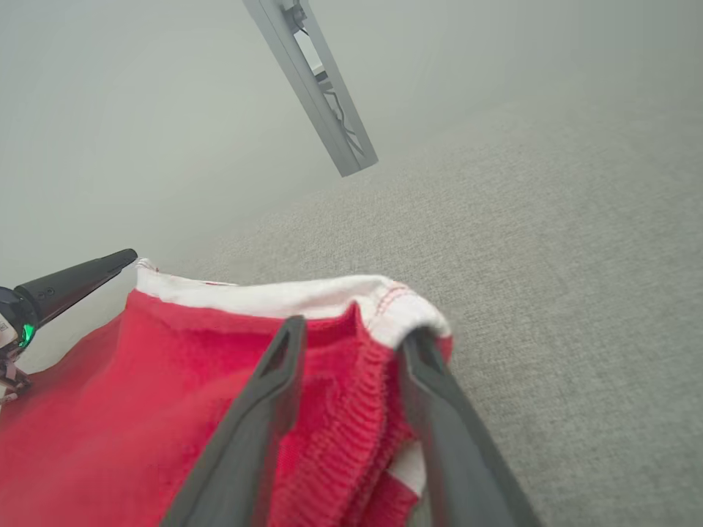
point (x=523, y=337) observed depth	5.2 inches
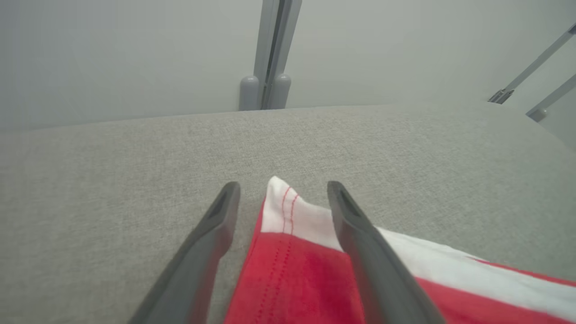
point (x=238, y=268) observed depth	4.1 inches
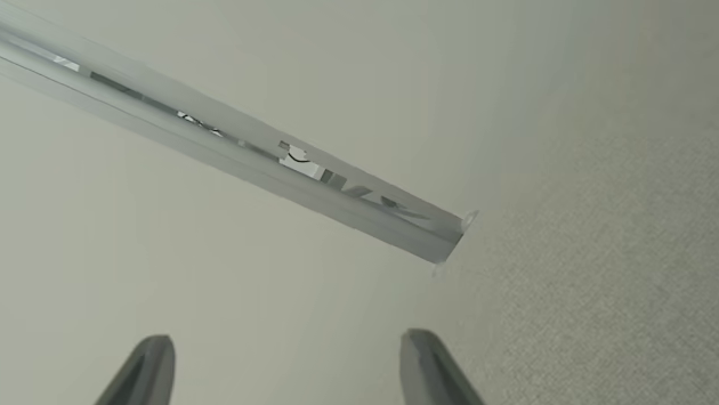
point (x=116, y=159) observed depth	27.0 inches
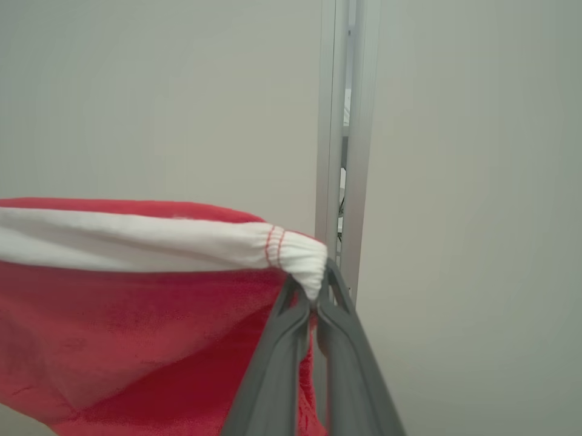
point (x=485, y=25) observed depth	14.3 inches
